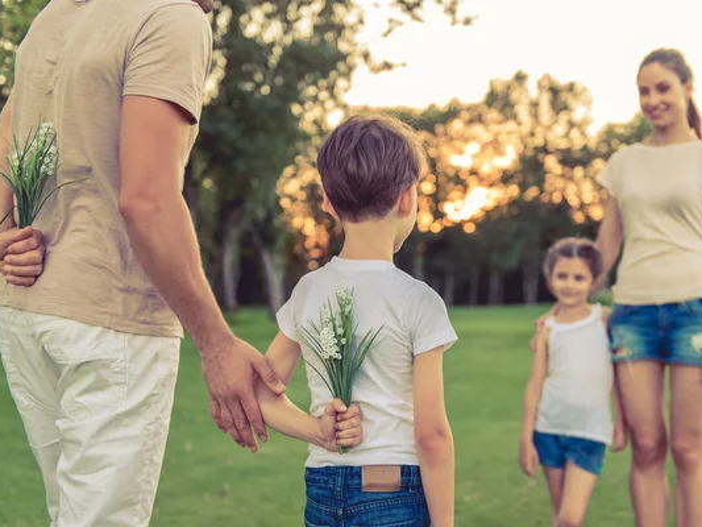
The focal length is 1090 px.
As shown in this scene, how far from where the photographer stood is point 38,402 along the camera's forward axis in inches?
117

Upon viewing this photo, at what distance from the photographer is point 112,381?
2797 mm

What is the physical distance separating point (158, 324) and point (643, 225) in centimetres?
288

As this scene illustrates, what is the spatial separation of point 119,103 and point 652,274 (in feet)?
9.75

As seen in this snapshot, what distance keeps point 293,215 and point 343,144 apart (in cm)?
4896

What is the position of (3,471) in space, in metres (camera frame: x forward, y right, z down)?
(8.31, -2.65, 1.58)

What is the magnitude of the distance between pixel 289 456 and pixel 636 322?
188 inches

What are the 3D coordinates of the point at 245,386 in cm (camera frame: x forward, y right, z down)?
(293, -28, 33)

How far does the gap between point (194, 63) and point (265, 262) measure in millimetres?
33658

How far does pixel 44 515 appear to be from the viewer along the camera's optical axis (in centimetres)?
673

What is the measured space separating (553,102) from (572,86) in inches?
64.1

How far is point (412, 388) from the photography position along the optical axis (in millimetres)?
2855

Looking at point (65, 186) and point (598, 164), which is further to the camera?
point (598, 164)

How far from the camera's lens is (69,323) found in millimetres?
2805

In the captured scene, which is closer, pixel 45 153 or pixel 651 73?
pixel 45 153

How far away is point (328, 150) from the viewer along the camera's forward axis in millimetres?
2973

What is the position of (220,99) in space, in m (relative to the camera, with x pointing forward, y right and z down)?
(27.96, -3.35, -4.21)

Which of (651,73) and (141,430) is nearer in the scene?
(141,430)

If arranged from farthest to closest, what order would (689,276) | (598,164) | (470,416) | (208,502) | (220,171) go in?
(598,164) → (220,171) → (470,416) → (208,502) → (689,276)

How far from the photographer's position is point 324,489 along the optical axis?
2.91 m

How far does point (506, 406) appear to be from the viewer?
1378 centimetres

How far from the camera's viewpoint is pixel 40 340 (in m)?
2.85

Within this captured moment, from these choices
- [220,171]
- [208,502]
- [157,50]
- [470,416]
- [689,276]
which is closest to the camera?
[157,50]
